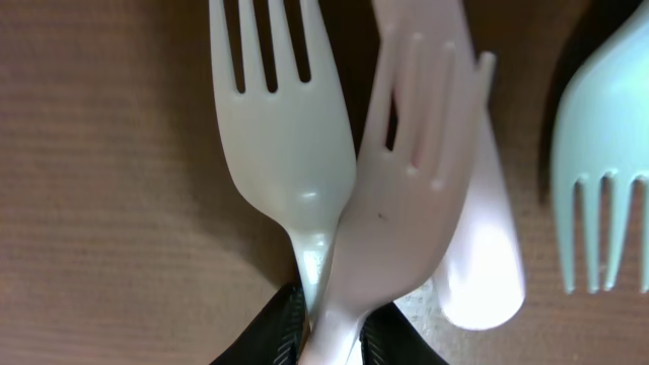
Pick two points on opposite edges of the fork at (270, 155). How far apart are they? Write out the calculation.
Physical size ≈ 2.7 cm
Edge pixels: (227, 164), (351, 140)
Size in pixels = √((351 − 227)² + (164 − 140)²) = 126 px
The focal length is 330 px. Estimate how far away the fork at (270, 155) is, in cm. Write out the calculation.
Distance from the camera = focal length × physical size / size in pixels = 330 × 2.7 / 126 = 7.1 cm
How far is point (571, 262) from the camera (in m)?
0.086
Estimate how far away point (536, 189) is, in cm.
7.7
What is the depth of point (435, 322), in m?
0.100
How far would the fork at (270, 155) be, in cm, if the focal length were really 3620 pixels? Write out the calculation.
Distance from the camera = focal length × physical size / size in pixels = 3620 × 2.7 / 126 = 77.6 cm
